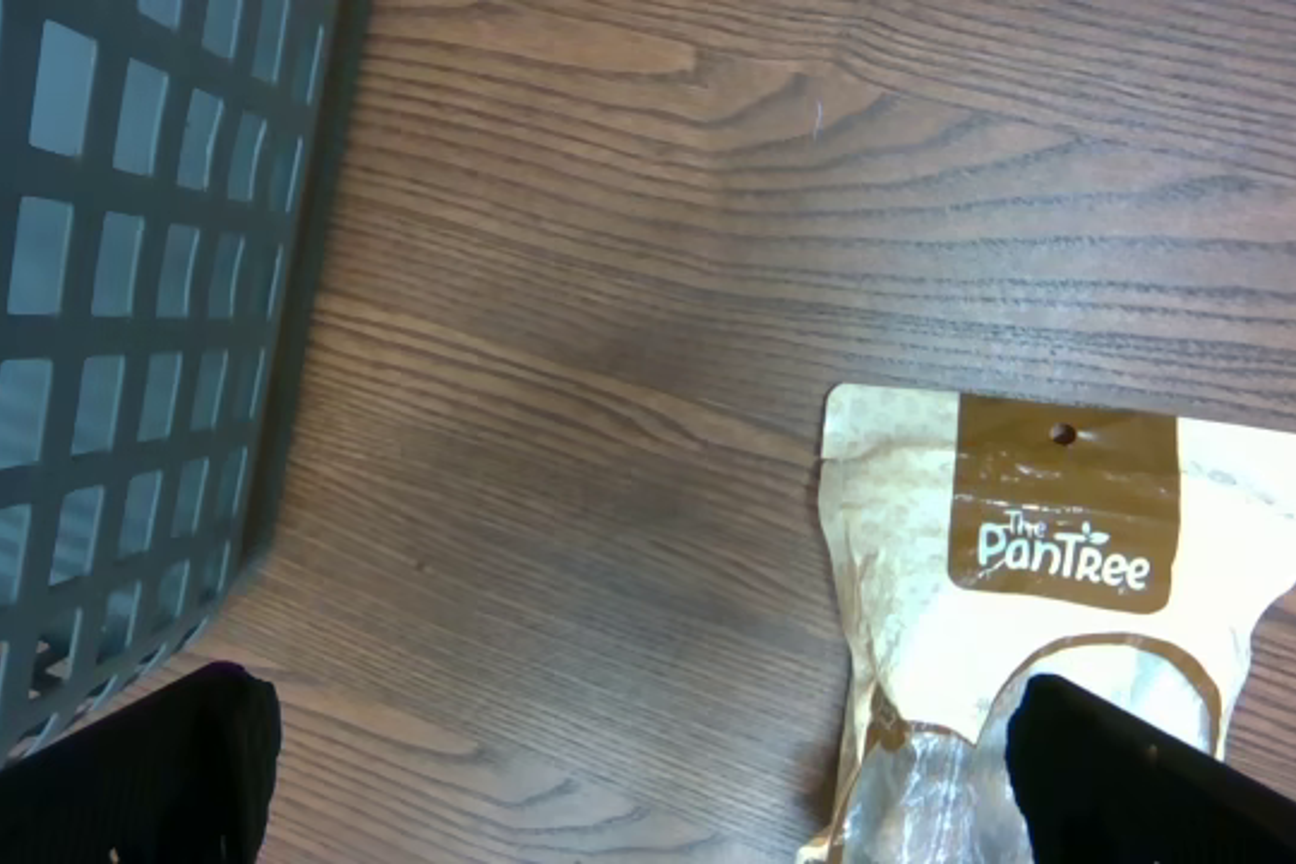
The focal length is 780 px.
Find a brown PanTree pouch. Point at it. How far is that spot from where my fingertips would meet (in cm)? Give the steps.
Where the fingertips would meet: at (627, 710), depth ≈ 9.5 cm
Brown PanTree pouch: at (1071, 541), depth ≈ 24.6 cm
Ahead = object depth − fingertip depth = 24.6 − 9.5 = 15.1 cm
Right of the fingertips ≈ 13.9 cm
Down from the fingertips ≈ 0.0 cm
Straight-line distance = √(ahead² + right² + down²) = √(15.1² + 13.9² + 0.0²) = 20.5 cm
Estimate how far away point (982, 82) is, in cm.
26.1
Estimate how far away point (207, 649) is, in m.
0.344
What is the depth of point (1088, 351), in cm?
26.3
